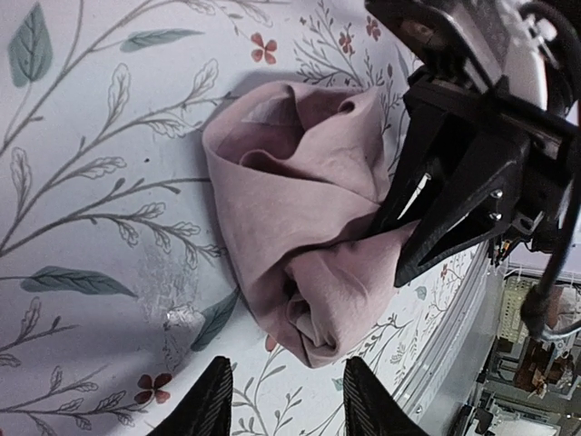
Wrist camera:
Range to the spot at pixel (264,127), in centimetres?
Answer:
About 11cm.
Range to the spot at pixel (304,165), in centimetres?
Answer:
About 10cm.
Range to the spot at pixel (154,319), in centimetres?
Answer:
About 9cm.
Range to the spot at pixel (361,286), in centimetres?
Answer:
About 11cm.
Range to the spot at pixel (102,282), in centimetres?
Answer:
About 8cm.
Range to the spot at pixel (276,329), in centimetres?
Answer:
About 12cm.
